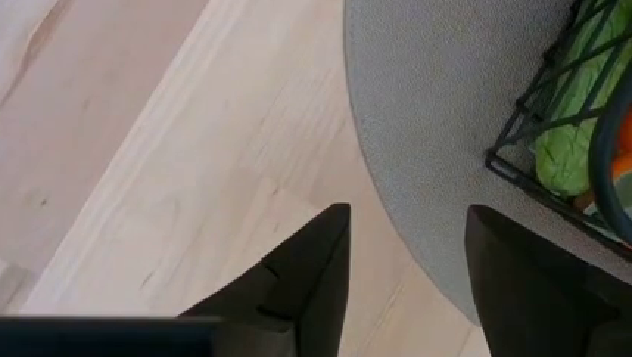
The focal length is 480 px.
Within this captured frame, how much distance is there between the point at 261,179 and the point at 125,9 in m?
0.10

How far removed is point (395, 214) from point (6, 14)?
7.50 inches

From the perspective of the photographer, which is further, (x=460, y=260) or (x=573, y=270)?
(x=460, y=260)

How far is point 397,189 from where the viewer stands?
230 millimetres

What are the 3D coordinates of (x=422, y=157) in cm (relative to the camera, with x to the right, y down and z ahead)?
(5.2, -1.1, 23.0)

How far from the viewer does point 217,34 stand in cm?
21.8

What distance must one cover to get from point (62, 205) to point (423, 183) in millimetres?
162

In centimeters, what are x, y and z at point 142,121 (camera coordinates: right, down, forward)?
(-7.6, -2.5, 21.7)

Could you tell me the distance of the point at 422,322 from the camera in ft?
0.78

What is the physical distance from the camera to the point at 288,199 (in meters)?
0.23

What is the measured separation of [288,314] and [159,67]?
0.590 ft

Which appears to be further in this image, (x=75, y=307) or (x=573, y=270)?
(x=75, y=307)

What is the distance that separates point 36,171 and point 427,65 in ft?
0.59

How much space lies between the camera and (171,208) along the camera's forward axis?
22.1cm

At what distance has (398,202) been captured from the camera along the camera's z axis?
0.23 meters

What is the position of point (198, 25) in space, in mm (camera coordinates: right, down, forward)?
(-52, -69, 217)

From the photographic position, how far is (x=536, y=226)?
238mm

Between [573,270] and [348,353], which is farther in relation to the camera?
[348,353]

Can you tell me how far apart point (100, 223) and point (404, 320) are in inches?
5.77

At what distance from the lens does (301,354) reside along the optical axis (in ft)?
0.22

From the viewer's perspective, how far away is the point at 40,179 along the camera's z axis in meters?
0.21
